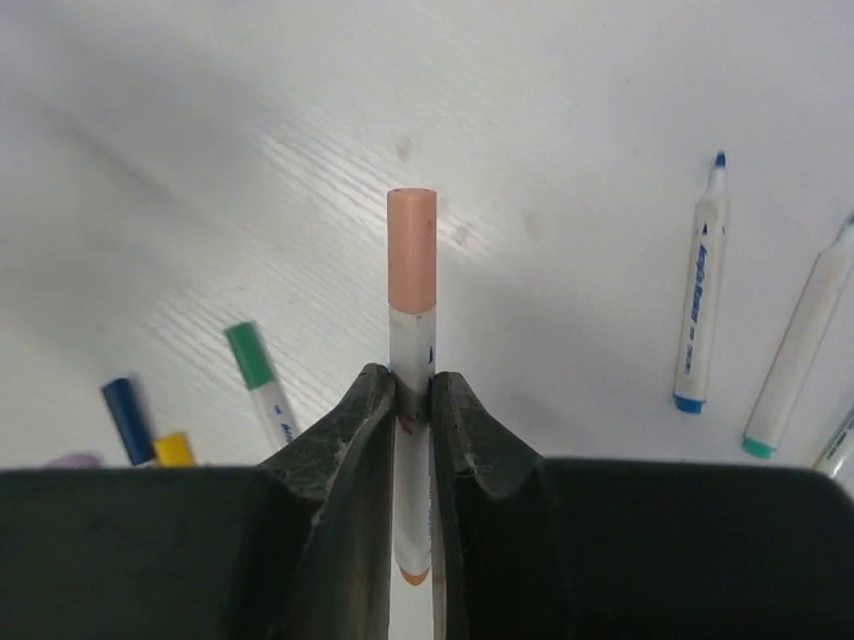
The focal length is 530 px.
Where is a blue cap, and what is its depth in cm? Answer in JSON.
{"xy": [120, 396], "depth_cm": 24.5}
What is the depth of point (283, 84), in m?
0.236
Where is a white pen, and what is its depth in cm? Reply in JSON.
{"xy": [713, 207], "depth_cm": 22.2}
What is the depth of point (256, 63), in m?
0.237
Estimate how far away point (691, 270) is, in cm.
22.6
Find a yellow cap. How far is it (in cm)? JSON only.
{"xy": [174, 447], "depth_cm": 24.7}
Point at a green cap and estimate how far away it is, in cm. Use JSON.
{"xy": [244, 340], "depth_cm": 24.0}
